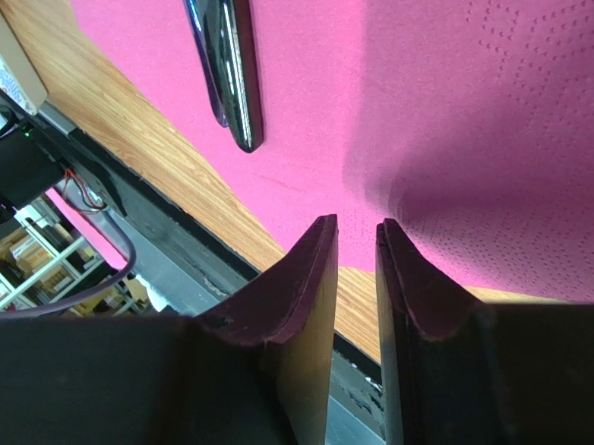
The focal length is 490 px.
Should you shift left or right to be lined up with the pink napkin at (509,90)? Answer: Right, as far as I can tell.
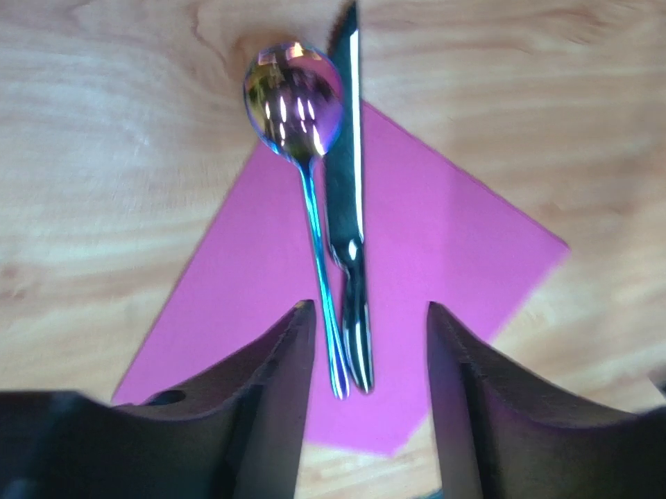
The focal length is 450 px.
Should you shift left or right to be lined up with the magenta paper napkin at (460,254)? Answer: Right, as far as I can tell.
